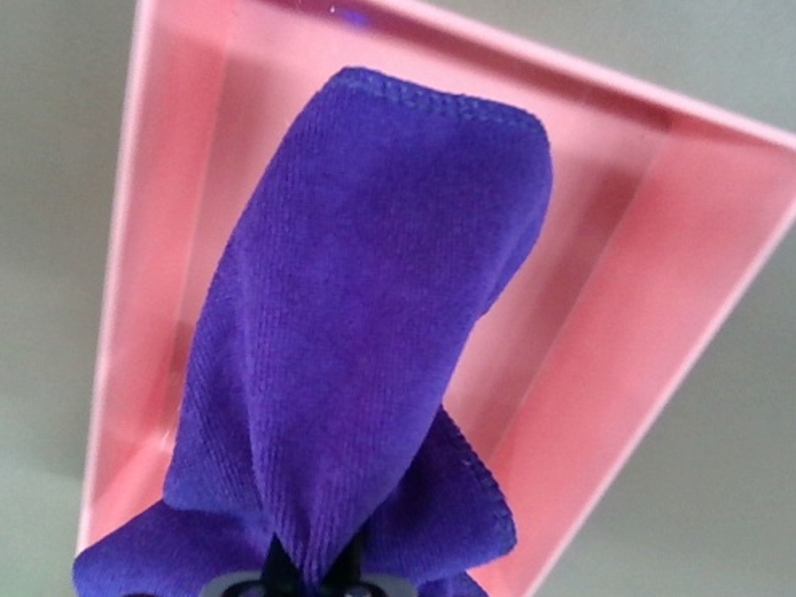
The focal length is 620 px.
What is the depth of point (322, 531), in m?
0.129
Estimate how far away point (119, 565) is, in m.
0.152
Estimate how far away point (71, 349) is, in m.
0.380
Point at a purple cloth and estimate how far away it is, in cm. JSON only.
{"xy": [394, 214], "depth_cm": 13.3}
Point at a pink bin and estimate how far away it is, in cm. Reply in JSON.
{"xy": [676, 195], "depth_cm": 28.8}
